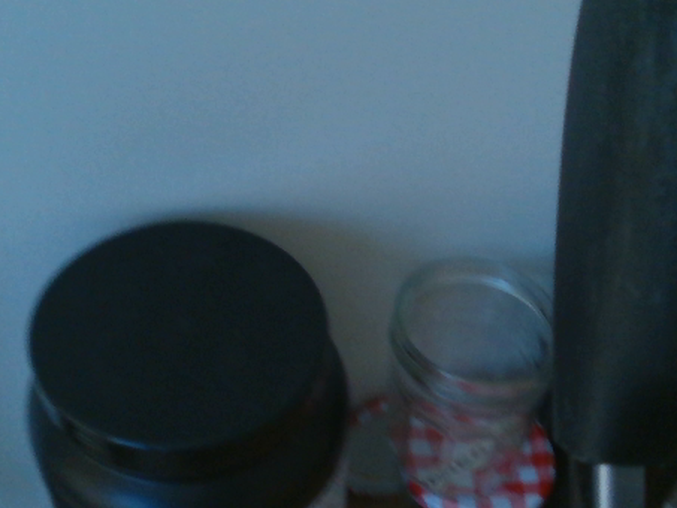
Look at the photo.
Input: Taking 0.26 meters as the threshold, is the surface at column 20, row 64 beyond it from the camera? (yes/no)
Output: yes
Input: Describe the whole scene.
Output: A large dark tub with a round black lid stands on the left, in front of a plain pale wall. To its right is a small clear open jar, with a red and white checked lid by its base. A long dark object with a shiny metal part at its lower end fills the right edge, and the picture is dim and blurry.
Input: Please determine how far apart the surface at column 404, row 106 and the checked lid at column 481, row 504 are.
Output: Somewhere around 0.204 meters.
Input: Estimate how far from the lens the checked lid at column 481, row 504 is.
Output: Somewhere near 0.448 meters.
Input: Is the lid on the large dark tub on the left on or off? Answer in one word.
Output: On
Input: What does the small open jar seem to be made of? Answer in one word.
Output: Glass
